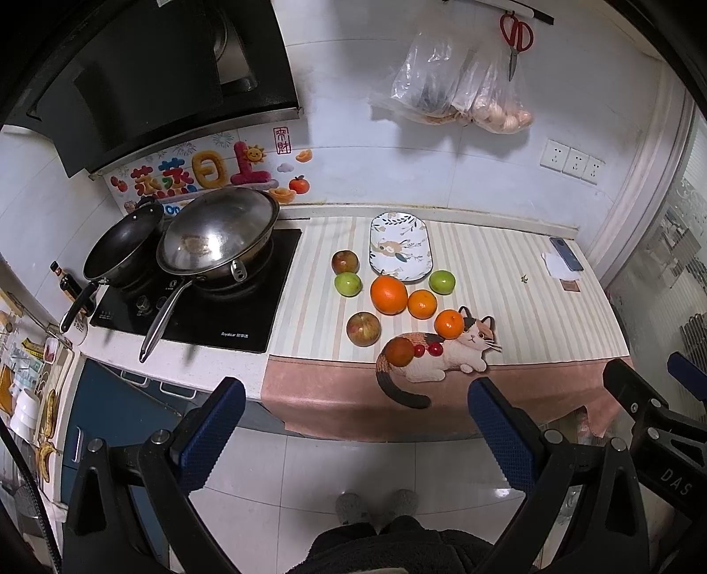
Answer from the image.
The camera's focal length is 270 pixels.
| cooktop position in the image | column 212, row 304 |
| the dark round fruit at pixel column 398, row 352 depth from viewpoint (cm) | 50 |
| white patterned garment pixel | Not in this picture. |
